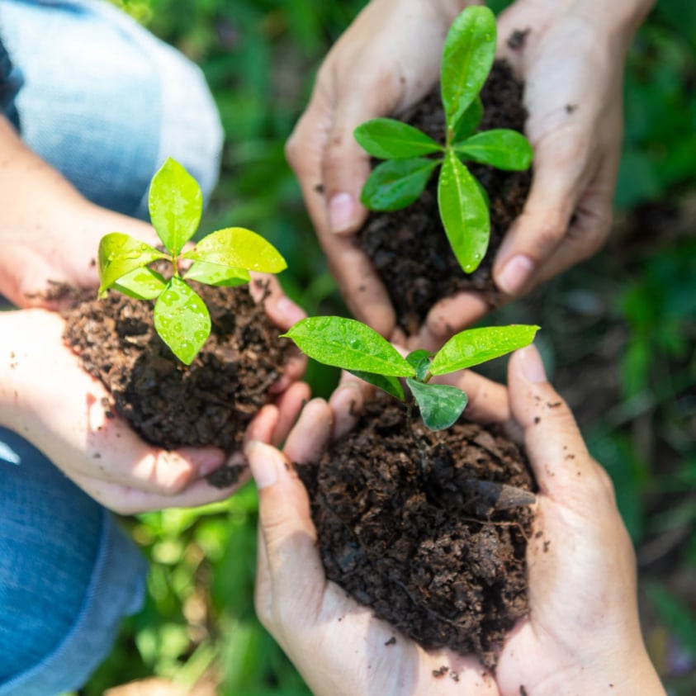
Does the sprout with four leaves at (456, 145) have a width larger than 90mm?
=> No.
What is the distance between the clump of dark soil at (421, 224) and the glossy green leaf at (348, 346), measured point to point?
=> The distance is about 106mm.
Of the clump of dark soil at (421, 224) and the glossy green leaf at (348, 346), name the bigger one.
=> It's the clump of dark soil.
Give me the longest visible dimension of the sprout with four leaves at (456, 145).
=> I'd put the sprout with four leaves at (456, 145) at 88mm.
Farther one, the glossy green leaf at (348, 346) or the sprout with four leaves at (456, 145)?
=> My answer is the sprout with four leaves.
